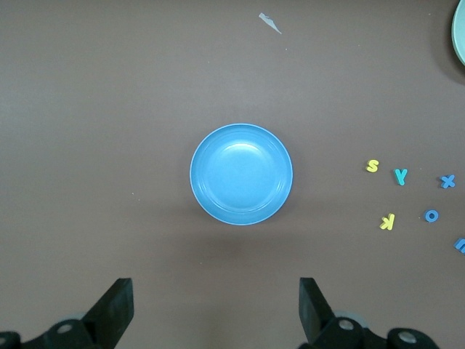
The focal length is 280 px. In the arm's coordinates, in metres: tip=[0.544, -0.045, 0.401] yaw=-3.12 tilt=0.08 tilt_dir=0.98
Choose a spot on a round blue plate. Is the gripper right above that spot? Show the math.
Round blue plate: pixel (241, 165)
Where the gripper would land: (239, 177)
Error right in the picture: about 0.006 m
Error up in the picture: about 0.025 m
Picture right, in the arm's axes = (cos(yaw), sin(yaw)) = (cos(-3.12), sin(-3.12)) = (-1.000, -0.022)
Picture up, in the arm's axes = (-sin(yaw), cos(yaw)) = (0.022, -1.000)
Move = error right * picture right + error up * picture up = 0.006 * (-1.000, -0.022) + 0.025 * (0.022, -1.000) = (-0.005, -0.025) m
Goal = tip + move = (0.544, -0.045) + (-0.005, -0.025) = (0.539, -0.070) m
Length of the move = sqrt((-0.005)^2 + (-0.025)^2) = 0.025 m
Lined up (within 0.02 m)? 0.025 >= 0.02, so no
